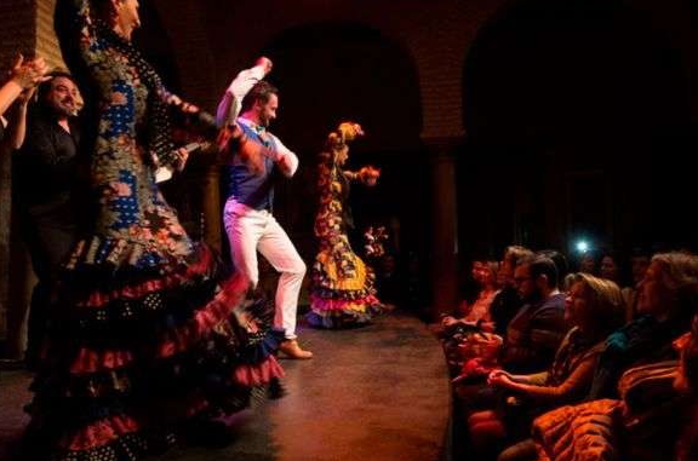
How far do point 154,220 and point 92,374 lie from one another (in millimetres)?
538

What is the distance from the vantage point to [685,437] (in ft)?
5.64

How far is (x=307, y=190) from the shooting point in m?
10.8

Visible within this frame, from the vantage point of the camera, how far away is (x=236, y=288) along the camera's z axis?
2170 mm

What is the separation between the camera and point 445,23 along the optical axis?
804cm

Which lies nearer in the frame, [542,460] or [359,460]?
[359,460]

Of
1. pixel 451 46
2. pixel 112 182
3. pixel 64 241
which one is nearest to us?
pixel 112 182

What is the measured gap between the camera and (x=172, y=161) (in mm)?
2264

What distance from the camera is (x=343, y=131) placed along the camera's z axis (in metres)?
5.80

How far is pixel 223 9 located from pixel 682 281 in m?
7.81

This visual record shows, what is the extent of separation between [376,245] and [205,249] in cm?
558

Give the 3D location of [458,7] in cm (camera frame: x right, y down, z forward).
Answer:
(148, -300, 803)

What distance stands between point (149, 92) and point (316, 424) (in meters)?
1.47

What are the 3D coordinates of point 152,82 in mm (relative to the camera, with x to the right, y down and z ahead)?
(-721, -541, 2186)

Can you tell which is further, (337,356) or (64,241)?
(337,356)

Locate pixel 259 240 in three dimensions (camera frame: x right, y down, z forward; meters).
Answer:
(-0.57, 0.06, 3.90)

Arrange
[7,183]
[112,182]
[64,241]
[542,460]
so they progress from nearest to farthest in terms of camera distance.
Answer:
1. [112,182]
2. [542,460]
3. [64,241]
4. [7,183]

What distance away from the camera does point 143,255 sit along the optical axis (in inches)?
78.1

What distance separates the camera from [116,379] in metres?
1.95

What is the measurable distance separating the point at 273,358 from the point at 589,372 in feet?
5.04

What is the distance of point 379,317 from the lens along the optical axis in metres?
6.57

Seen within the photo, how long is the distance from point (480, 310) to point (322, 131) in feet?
19.0
